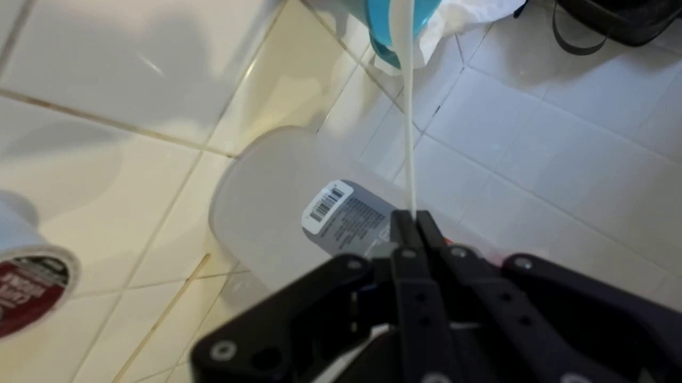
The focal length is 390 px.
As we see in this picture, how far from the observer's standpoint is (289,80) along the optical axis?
0.281 m

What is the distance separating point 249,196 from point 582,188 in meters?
0.449

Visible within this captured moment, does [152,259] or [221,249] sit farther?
[221,249]

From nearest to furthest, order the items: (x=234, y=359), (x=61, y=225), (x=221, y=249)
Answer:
(x=234, y=359) → (x=61, y=225) → (x=221, y=249)

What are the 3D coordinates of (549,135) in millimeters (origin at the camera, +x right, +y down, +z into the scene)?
(281, -76, 530)

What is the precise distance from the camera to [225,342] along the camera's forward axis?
8.8cm

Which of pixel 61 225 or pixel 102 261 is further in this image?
pixel 102 261

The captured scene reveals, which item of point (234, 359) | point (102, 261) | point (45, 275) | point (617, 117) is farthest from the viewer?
point (617, 117)

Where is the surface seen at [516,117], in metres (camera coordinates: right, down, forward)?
(0.242, -0.105, 0.546)

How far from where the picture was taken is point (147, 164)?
0.228 m

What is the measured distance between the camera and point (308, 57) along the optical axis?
0.929 ft

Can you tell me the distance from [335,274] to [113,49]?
149mm

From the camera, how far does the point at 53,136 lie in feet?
0.585

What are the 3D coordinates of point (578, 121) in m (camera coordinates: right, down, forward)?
(0.313, -0.094, 0.517)

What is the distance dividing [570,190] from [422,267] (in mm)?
487

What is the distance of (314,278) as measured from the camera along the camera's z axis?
112 mm

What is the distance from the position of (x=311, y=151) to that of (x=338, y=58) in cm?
8.2

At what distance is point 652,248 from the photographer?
18.85 inches

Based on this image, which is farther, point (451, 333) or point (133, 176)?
point (133, 176)

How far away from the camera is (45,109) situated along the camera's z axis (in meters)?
0.169

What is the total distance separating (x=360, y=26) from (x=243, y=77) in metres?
0.118

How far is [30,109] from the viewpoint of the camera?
0.165m

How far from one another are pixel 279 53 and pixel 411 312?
0.214 m
